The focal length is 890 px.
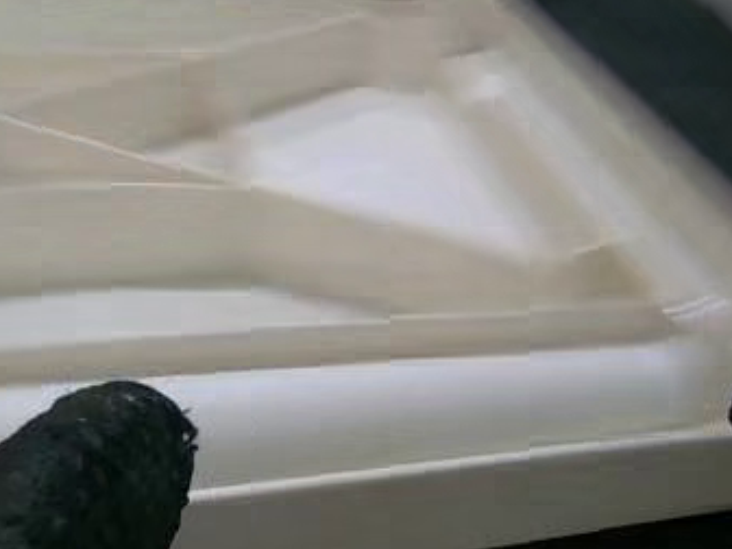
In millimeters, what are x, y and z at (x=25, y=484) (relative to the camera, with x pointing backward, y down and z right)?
(-72, 17, -28)

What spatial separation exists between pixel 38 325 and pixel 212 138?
130 millimetres

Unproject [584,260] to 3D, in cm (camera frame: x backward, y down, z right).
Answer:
(-27.7, -0.4, 6.9)

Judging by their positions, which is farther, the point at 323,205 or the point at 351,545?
the point at 323,205

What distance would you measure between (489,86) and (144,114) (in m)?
0.163

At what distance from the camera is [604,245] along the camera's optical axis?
0.921ft

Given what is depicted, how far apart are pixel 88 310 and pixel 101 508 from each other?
0.684 feet

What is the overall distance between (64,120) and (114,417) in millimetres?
272

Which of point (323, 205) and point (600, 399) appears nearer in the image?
point (600, 399)

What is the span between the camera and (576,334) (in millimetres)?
248

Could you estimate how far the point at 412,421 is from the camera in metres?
0.210

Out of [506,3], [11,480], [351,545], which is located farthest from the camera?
[506,3]

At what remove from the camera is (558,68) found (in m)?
0.422

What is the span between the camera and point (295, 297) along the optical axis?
0.289 m

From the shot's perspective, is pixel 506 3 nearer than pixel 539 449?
No

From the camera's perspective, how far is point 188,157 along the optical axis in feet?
1.162

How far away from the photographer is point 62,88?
33.6 centimetres

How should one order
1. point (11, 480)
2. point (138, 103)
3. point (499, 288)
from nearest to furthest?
point (11, 480) < point (499, 288) < point (138, 103)

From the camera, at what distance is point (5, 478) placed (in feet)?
0.238

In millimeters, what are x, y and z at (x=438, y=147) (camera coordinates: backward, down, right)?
(-390, -55, 32)

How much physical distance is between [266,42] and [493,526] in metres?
0.257

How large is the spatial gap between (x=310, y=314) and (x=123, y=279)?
2.42 inches

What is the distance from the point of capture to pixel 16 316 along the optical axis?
0.269m
